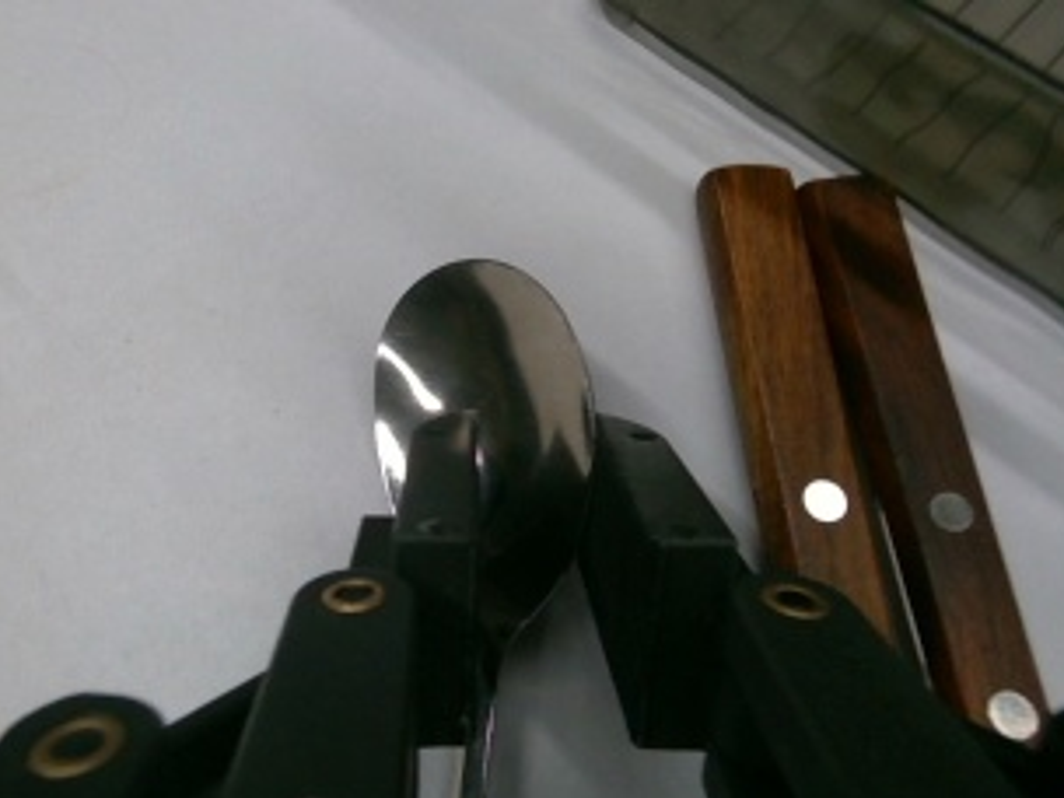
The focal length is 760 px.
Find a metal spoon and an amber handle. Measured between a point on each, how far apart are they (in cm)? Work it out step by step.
Metal spoon: pixel (477, 348), depth ≈ 9.4 cm
Amber handle: pixel (817, 516), depth ≈ 10.6 cm
Offset in the image plane ≈ 5.3 cm
Depth offset = 10.6 - 9.4 = 1.2 cm
Distance = √(offset in the image plane² + depth offset²) = √(5.3² + 1.2²) = 5.4 cm
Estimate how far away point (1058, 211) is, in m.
0.12
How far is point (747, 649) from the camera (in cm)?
6.3
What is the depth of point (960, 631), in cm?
9.9
